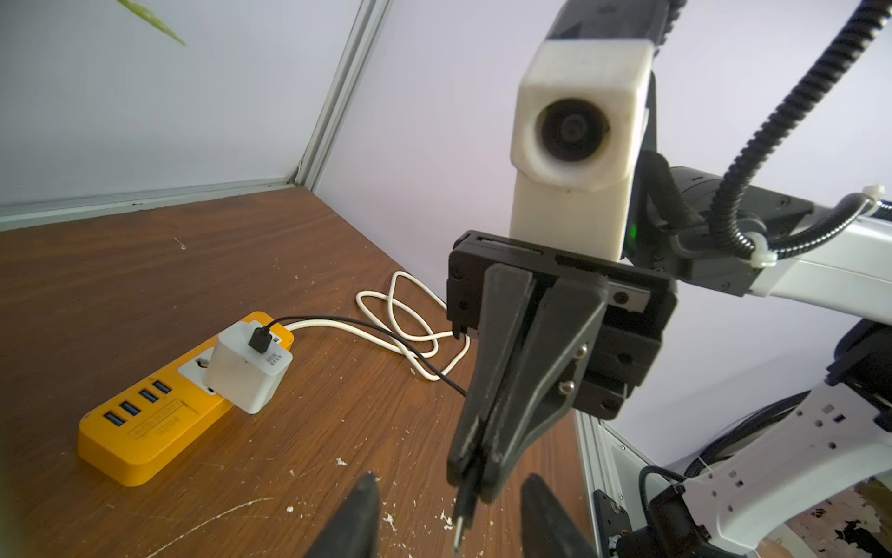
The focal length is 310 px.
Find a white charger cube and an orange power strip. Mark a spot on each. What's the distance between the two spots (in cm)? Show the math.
White charger cube: pixel (245, 372), depth ≈ 23.8 cm
Orange power strip: pixel (140, 434), depth ≈ 20.8 cm
Offset across the image ≈ 6.2 cm
Depth offset = 23.8 - 20.8 = 3.0 cm
Straight-line distance = √(offset across the image² + depth offset²) = √(6.2² + 3.0²) = 6.9 cm
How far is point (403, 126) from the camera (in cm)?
56.0
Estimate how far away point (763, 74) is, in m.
0.418
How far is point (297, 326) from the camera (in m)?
0.373
